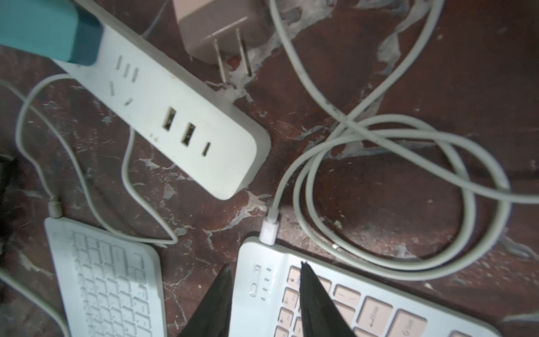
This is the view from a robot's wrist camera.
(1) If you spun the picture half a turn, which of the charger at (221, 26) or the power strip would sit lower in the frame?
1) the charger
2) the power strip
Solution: 1) the charger
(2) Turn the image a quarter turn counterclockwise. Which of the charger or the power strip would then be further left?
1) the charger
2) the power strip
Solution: 1) the charger
